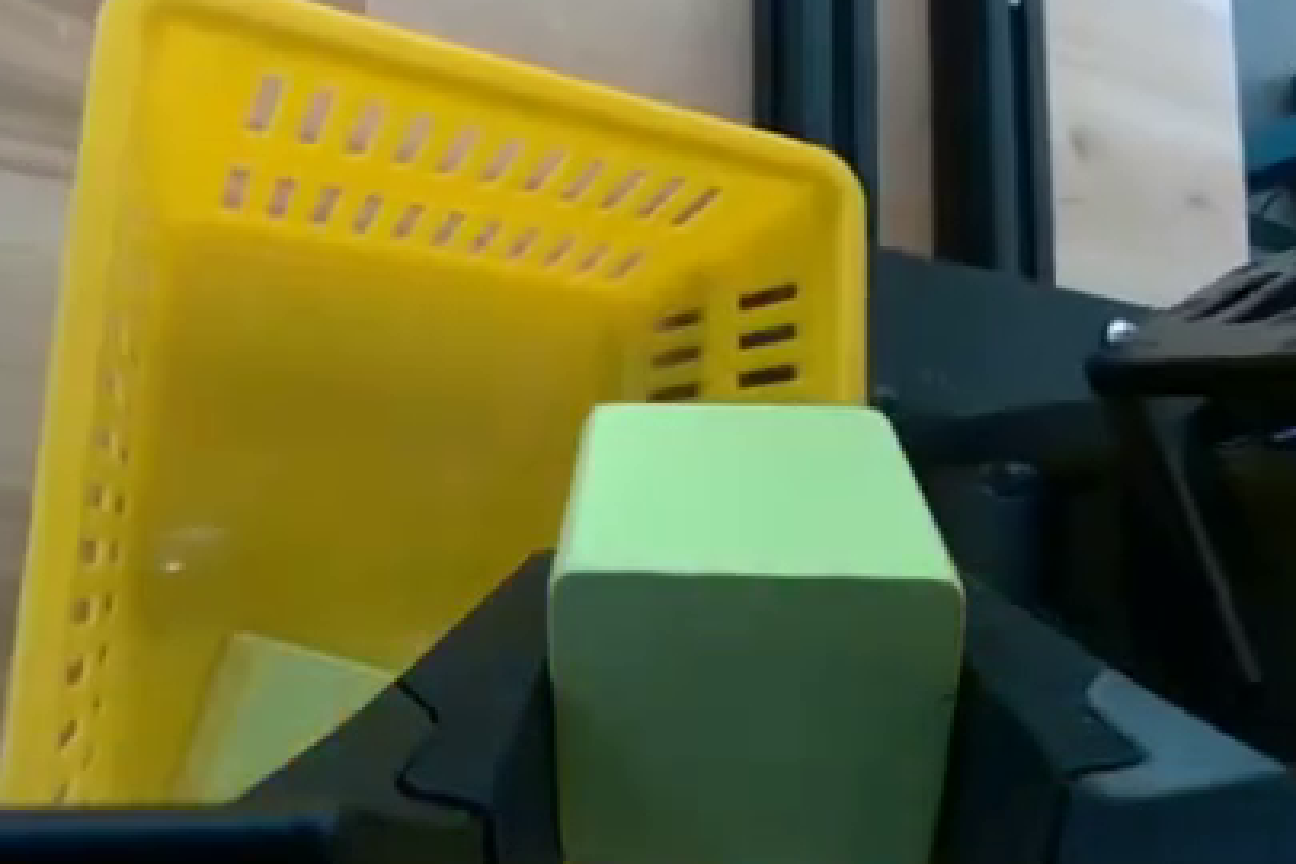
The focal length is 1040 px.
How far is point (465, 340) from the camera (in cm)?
19.5
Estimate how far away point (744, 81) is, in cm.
23.7
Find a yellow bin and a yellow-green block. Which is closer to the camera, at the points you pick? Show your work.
Yellow bin: pixel (212, 414), depth: about 17.2 cm
Yellow-green block: pixel (753, 683), depth: about 7.8 cm
Depths: 7.8 < 17.2
Answer: yellow-green block
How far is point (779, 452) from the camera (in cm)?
9.5
